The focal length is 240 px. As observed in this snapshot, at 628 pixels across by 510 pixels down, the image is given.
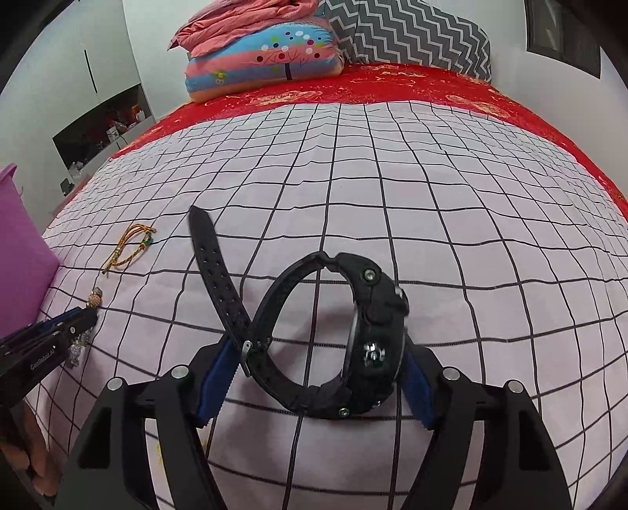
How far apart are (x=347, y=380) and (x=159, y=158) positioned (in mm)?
481

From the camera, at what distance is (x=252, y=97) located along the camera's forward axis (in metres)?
0.627

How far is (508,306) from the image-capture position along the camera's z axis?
0.381ft

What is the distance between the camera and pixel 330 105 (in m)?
0.401

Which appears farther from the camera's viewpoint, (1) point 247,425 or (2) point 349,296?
(2) point 349,296

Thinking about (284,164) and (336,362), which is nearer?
(336,362)

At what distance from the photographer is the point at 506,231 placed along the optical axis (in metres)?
0.153

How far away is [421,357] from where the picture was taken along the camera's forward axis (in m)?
0.086

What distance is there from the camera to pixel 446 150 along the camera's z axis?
0.249m

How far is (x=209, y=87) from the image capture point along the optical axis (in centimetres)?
69.4

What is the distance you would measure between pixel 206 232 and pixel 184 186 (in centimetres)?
19.8

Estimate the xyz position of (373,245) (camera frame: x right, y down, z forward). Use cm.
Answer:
(3.9, -1.5, 16.0)

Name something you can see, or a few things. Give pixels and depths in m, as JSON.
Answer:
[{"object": "chunky black rubber-strapped watch", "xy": [353, 353], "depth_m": 0.085}]

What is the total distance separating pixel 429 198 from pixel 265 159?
7.56 inches

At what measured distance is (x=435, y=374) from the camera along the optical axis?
75 millimetres

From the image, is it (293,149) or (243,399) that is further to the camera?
(293,149)

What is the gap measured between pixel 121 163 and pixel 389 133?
656 millimetres

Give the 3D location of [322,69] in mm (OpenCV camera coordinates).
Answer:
(24, -728, 666)
